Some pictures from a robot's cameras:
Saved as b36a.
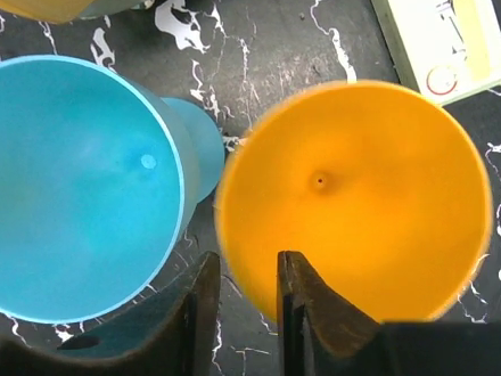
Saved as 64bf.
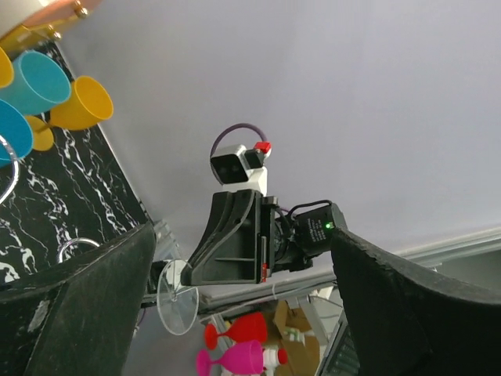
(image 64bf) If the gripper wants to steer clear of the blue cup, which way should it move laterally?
right
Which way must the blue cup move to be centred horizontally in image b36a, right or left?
right
